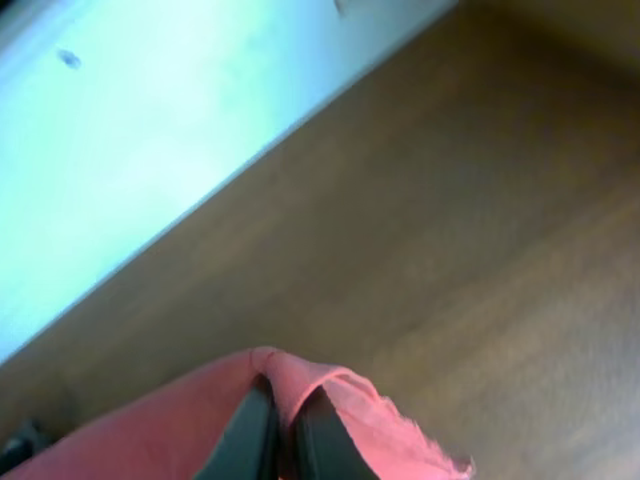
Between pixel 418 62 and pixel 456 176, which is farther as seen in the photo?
pixel 418 62

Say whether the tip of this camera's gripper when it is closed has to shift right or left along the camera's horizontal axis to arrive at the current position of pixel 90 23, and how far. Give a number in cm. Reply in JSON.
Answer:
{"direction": "left", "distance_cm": 27.2}

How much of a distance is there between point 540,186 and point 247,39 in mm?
454

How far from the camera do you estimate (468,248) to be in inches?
23.04

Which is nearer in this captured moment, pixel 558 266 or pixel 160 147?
pixel 558 266

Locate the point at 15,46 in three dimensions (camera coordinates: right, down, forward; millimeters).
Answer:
(-358, -229, 476)

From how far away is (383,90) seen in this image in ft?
2.434

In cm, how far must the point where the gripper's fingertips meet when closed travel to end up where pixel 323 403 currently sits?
2.1

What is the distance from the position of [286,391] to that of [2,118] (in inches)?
24.75

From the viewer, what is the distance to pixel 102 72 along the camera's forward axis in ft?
1.806

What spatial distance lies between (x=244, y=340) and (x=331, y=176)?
292 mm

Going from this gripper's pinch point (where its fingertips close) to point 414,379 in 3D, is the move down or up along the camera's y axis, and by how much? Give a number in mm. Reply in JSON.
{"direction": "down", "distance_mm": 137}

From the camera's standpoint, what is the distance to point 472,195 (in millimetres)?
613

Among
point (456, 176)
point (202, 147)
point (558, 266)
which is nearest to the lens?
point (558, 266)

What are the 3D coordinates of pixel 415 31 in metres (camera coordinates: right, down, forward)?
(0.165, -0.365, 0.768)

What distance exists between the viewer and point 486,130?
0.647m

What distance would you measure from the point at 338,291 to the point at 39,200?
1.575ft

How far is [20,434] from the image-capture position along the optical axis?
659 millimetres

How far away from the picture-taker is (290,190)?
2.379 ft

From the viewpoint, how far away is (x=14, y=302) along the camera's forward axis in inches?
29.72

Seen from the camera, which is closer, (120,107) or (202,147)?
(120,107)

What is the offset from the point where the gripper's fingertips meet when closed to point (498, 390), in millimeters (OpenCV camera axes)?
(210, 136, 414)

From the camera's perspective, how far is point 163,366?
2.201 ft

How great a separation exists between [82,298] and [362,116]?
0.618 m

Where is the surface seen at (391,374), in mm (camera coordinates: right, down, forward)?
(89, 169, 554)

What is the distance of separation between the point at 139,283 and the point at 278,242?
0.277 m

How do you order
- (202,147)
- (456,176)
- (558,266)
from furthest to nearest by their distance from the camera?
(202,147), (456,176), (558,266)
